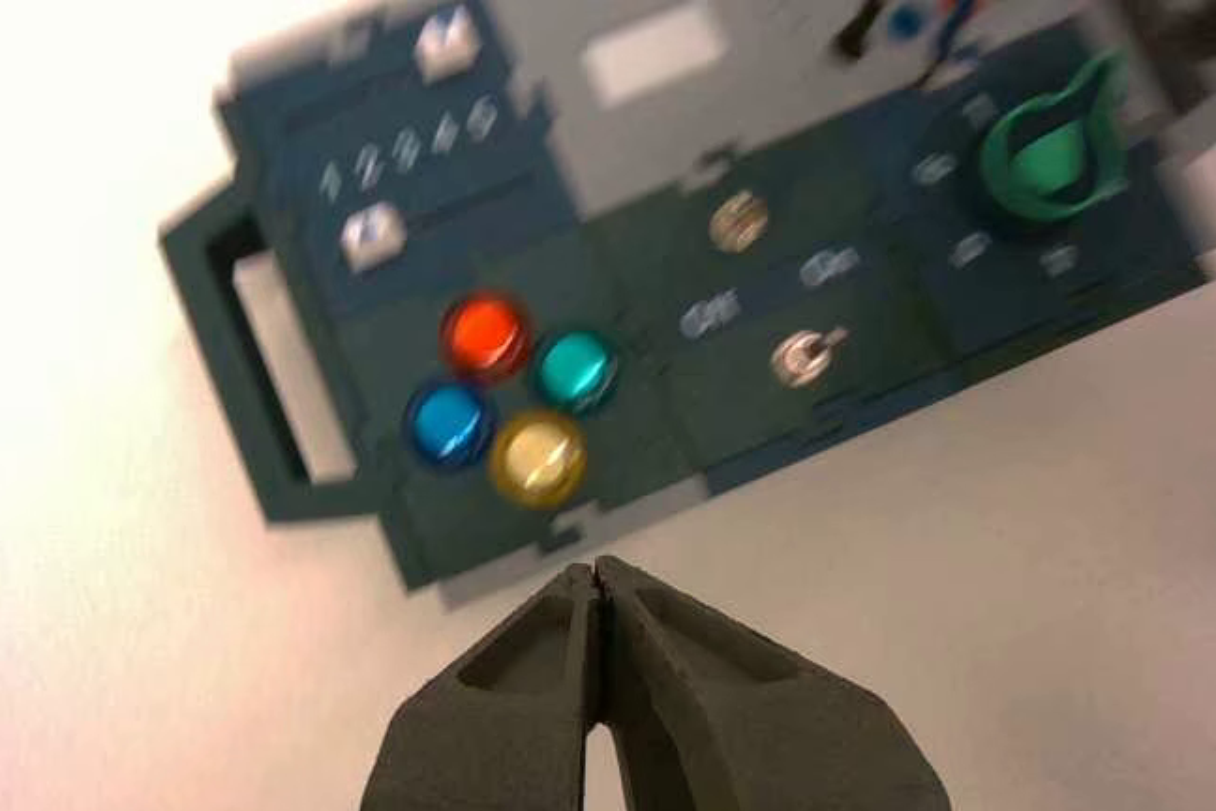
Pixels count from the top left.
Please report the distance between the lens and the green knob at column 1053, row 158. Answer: I'd estimate 26.9cm.
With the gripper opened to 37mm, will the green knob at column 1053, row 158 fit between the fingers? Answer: No
